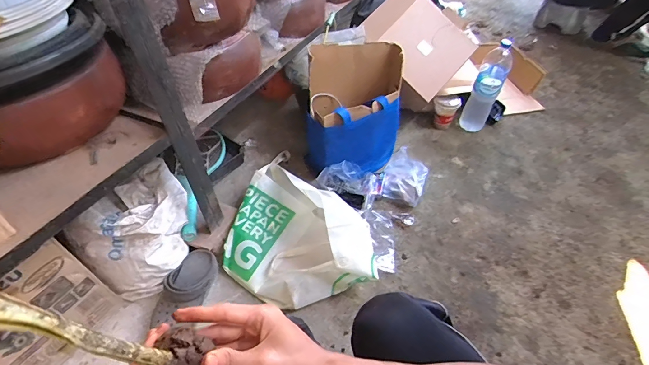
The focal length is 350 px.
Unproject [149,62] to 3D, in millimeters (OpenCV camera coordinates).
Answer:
(-305, -209, 615)

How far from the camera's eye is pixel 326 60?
1060 millimetres

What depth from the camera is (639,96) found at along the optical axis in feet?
4.760

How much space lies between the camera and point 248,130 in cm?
146.7

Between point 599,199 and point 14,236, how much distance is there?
4.654ft

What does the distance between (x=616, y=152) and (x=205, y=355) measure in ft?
4.730

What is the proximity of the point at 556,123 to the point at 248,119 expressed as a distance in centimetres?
124.2

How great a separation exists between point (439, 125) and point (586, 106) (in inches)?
28.38

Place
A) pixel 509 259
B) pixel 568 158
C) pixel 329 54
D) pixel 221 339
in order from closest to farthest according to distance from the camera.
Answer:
pixel 221 339, pixel 509 259, pixel 329 54, pixel 568 158

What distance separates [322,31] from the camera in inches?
42.53

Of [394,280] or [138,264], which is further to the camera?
[394,280]

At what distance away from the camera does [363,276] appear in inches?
32.03

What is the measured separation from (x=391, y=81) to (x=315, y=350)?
0.944 m

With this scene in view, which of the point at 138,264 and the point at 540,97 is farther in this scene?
the point at 540,97

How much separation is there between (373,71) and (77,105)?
81.8 cm

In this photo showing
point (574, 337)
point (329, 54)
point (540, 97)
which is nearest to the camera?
point (574, 337)

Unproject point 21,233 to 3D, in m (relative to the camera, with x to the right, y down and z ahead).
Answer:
(-0.456, 0.077, 0.531)

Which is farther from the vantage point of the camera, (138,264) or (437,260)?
(437,260)

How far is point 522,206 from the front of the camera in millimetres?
1070

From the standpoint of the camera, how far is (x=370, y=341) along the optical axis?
0.428 m

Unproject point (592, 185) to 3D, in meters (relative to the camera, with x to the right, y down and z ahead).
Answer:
(0.850, 0.009, 1.116)

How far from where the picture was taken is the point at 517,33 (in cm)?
209.9

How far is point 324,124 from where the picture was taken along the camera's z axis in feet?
3.182
